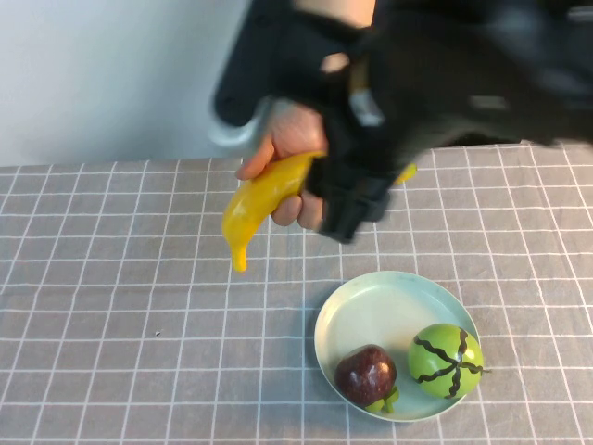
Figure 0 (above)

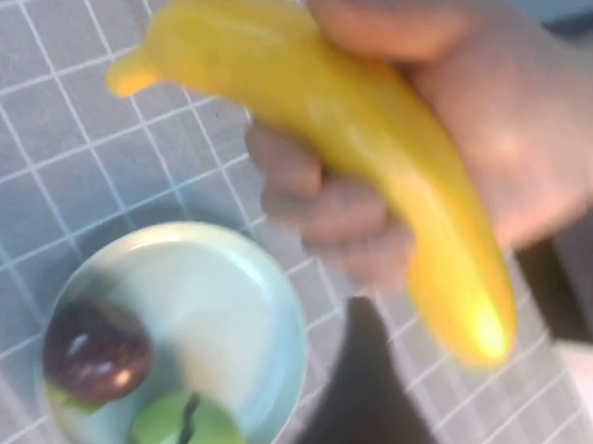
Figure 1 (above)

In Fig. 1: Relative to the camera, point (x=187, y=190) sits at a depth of 42.3 cm.
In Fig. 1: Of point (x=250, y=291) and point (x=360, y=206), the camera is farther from point (x=250, y=291).
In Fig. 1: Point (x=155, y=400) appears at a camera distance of 39.3 cm.
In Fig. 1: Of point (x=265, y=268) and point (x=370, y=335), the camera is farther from point (x=265, y=268).
